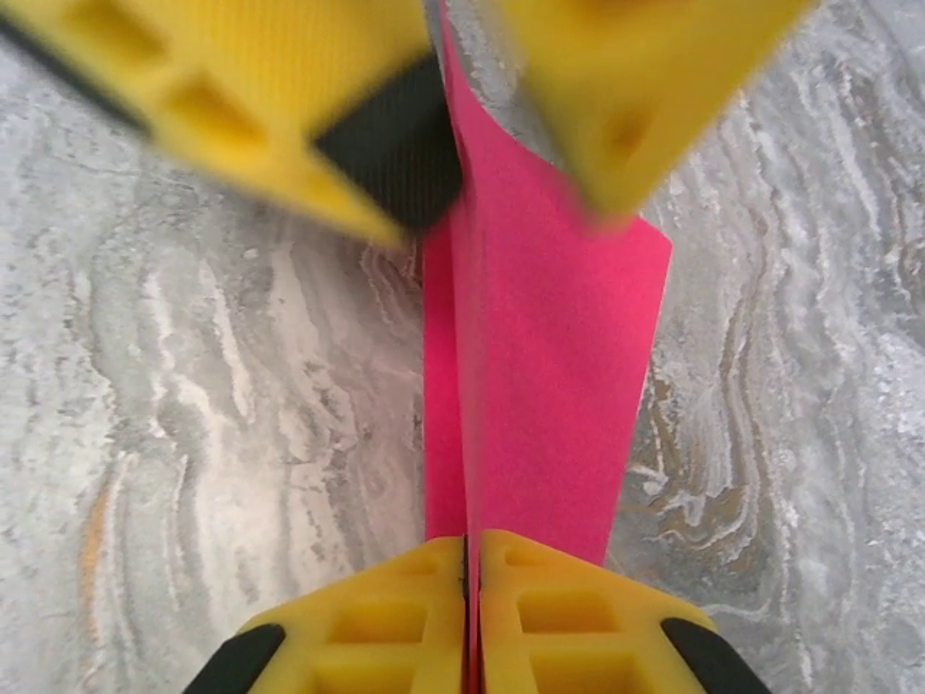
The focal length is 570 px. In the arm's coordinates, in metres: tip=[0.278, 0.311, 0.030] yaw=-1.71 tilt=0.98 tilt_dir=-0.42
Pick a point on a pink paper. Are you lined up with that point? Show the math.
Pink paper: at (535, 362)
Spot straight below the gripper: (442, 570)
Offset right in the image ~ 0.020 m
Offset up in the image ~ 0.044 m
Image right, in the arm's axes = (cos(yaw), sin(yaw)) = (cos(-1.71), sin(-1.71)) = (-0.139, -0.990)
Image up, in the arm's axes = (-sin(yaw), cos(yaw)) = (0.990, -0.139)
Move = offset right * image right + offset up * image up = 0.020 * (-0.139, -0.990) + 0.044 * (0.990, -0.139) = (0.041, -0.026) m
New position = tip + move = (0.278, 0.311) + (0.041, -0.026) = (0.319, 0.285) m
Length of the move = sqrt(0.041**2 + (-0.026)**2) = 0.049 m
Lined up (within 0.02 m)? 0.049 >= 0.02, so no
